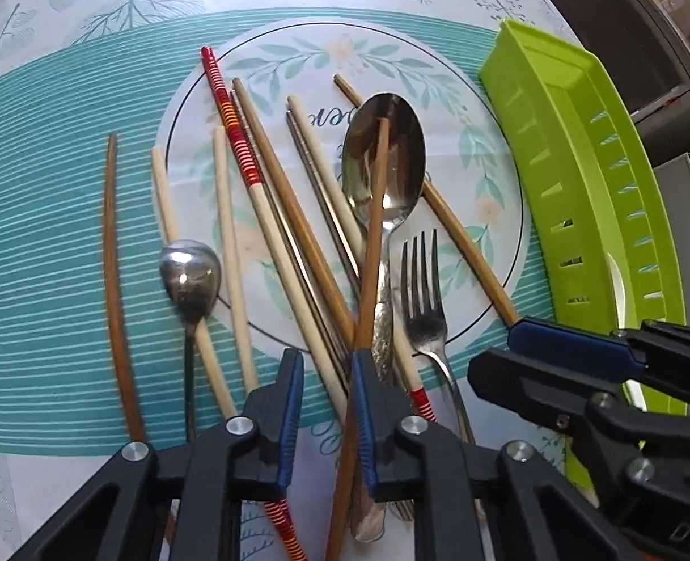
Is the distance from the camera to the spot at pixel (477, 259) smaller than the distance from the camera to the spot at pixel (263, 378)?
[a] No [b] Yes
[a]
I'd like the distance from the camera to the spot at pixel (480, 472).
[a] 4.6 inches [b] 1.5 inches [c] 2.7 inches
[c]
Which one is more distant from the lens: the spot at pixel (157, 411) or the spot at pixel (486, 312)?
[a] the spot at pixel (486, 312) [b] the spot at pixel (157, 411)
[a]
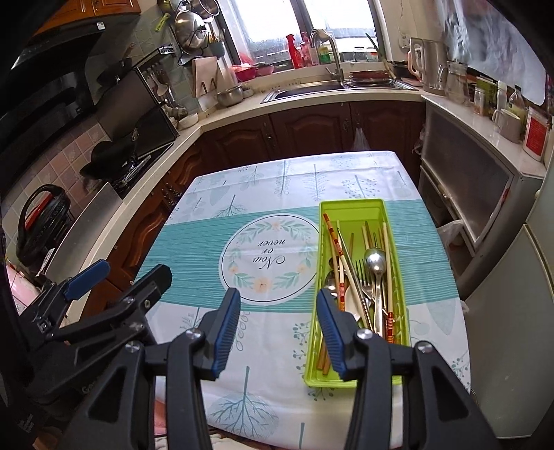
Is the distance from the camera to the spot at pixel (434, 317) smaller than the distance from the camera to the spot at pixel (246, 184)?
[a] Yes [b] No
[a]
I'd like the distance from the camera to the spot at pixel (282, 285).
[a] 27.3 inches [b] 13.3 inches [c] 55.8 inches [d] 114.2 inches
[b]
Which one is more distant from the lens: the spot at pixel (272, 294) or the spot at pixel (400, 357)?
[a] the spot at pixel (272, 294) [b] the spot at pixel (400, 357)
[a]
